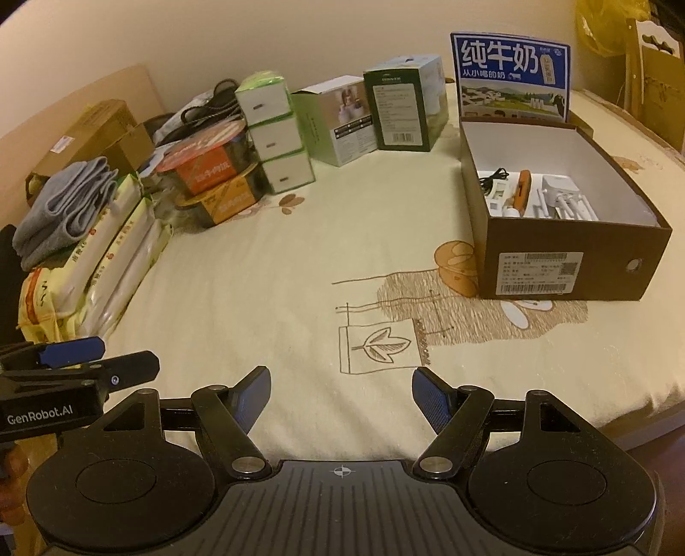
Please determine whether the spot at pixel <450, 339> is closer to the camera than the spot at pixel <308, 493>. True or false? false
Please report the distance between the lens and the open shoebox @ <556, 274>. Reply in plain English. Judging by eye, the open shoebox @ <556, 274> is 0.301 m from the camera.
camera distance: the spot at pixel <403, 65> less than the spot at pixel <589, 348>? True or false? false
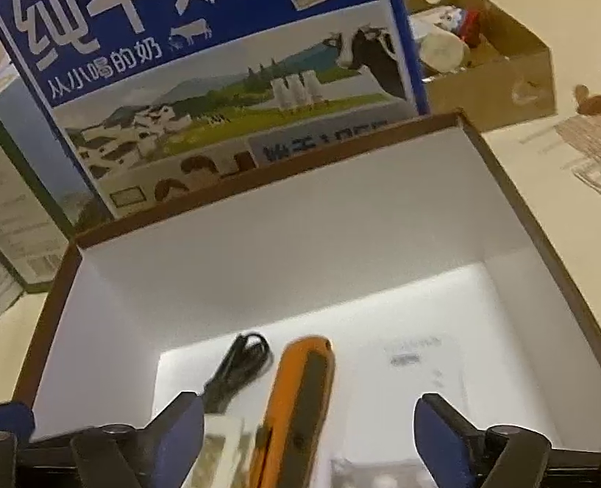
Please determine whether the orange utility knife @ <293, 426> is closer to the camera than the spot at pixel <244, 398>. True or false? true
Please report the distance between the lens and the spot at pixel <223, 190>. Reply in plain English. Judging by eye, the spot at pixel <223, 190> is 0.310 m from the camera.
camera distance: the spot at pixel <352, 465> less than the spot at pixel <469, 209>? True or false? true
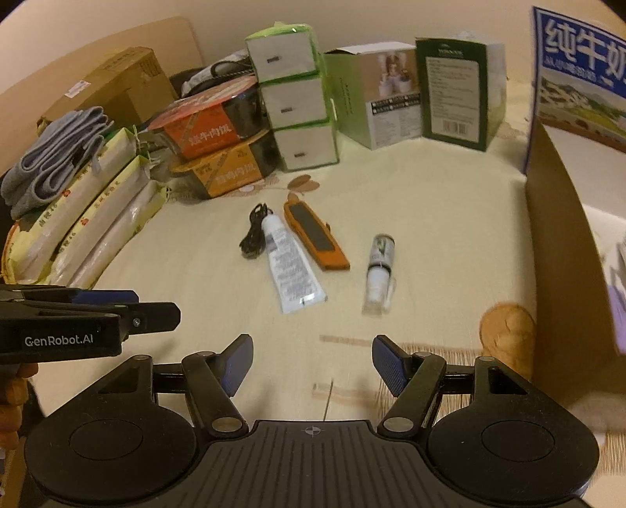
Please determine whether the spot at pixel <111, 149> is closer to the camera than the orange utility knife @ <314, 235>. True or false? false
Please report the distance between the lens and the small white spray bottle @ <379, 268>. Reply in plain English. Judging by eye, the small white spray bottle @ <379, 268> is 0.276 m from the camera.
camera distance: the spot at pixel <114, 194> less than the spot at pixel <313, 463>? True or false? false
